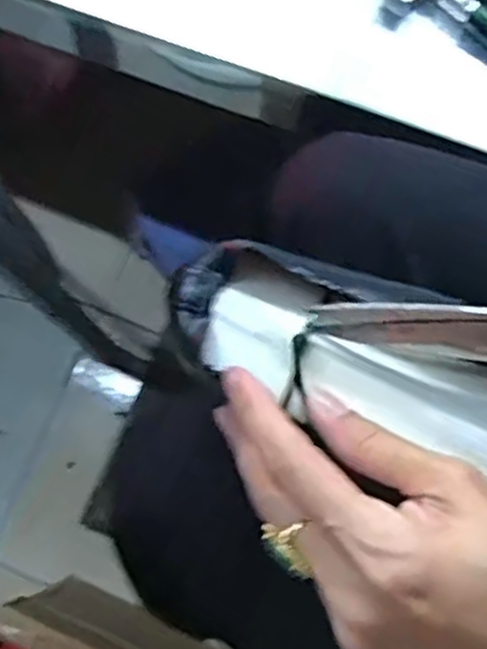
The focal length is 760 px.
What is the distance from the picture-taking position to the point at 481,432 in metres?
0.288

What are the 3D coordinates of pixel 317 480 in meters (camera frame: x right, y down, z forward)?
(0.023, 0.049, 0.248)

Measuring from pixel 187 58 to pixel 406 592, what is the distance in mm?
350

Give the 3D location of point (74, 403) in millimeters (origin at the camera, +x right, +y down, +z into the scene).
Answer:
(-269, 123, 1216)

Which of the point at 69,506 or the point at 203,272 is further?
the point at 69,506

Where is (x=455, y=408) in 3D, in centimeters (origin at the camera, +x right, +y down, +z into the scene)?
(7.9, 3.1, 29.2)

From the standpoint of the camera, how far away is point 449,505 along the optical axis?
257 mm

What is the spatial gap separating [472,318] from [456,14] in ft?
0.877

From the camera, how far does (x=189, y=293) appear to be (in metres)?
0.303

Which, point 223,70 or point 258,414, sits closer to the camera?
point 258,414

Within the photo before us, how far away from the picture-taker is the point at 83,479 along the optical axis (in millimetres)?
1171

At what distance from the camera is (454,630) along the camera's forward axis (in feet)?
0.799

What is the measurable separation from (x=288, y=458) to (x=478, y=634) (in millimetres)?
77

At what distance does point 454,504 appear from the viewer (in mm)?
257

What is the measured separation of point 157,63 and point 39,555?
86.9cm

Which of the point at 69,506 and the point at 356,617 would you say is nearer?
the point at 356,617

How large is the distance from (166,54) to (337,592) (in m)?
0.348

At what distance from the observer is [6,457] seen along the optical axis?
1225 millimetres

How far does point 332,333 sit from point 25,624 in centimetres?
65.6

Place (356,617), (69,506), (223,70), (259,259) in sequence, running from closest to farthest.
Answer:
(356,617), (259,259), (223,70), (69,506)

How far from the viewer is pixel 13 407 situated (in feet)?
4.094

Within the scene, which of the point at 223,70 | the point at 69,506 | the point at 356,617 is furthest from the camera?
the point at 69,506

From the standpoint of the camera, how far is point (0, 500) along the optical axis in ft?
3.927
